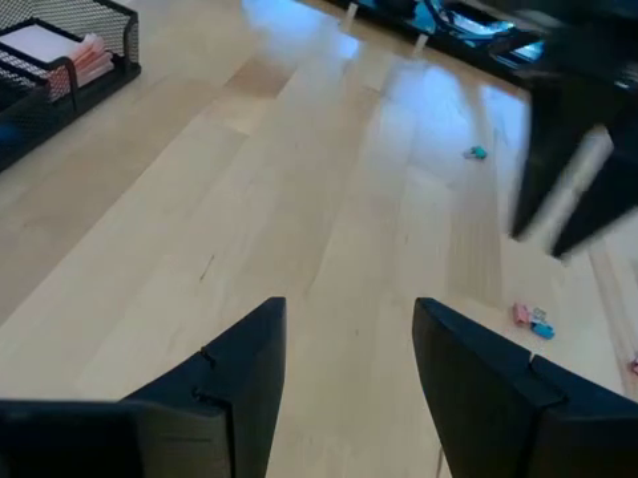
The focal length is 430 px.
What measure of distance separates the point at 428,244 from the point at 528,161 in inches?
6.10

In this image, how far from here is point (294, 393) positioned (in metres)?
0.232

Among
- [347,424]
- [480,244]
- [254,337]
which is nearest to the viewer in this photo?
[254,337]

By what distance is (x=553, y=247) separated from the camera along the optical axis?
21.3 cm

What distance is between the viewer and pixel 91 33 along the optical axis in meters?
0.344

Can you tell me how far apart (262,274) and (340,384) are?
0.083 meters

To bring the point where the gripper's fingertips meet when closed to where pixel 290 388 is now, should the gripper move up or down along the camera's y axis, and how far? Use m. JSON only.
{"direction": "down", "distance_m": 0.062}

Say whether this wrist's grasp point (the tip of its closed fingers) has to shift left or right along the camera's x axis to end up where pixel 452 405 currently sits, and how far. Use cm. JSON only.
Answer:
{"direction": "right", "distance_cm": 2.0}

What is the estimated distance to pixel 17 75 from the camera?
272mm

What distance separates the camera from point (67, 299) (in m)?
0.221

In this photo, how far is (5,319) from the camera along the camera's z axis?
204 mm

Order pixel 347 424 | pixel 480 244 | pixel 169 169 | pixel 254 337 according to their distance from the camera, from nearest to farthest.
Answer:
pixel 254 337 → pixel 347 424 → pixel 169 169 → pixel 480 244

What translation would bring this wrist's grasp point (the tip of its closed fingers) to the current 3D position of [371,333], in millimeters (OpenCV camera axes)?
(28, 40, 164)

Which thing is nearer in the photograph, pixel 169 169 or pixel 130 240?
pixel 130 240

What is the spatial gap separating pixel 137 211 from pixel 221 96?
15.9cm

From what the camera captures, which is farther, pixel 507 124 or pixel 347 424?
pixel 507 124

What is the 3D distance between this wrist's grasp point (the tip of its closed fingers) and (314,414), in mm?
140

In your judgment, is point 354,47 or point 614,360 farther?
point 354,47

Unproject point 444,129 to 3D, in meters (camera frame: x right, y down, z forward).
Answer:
(0.135, -0.119, 0.474)

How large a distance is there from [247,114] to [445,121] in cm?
23.2

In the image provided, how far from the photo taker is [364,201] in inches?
13.95

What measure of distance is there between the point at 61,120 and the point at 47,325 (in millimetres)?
158

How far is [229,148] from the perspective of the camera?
1.119 feet

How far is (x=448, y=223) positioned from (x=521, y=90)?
0.362 metres

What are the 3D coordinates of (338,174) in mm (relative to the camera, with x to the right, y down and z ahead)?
(16, -54, 365)

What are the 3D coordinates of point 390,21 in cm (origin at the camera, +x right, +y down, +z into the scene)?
(9.7, -29.8, 59.5)

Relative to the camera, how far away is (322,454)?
217 mm
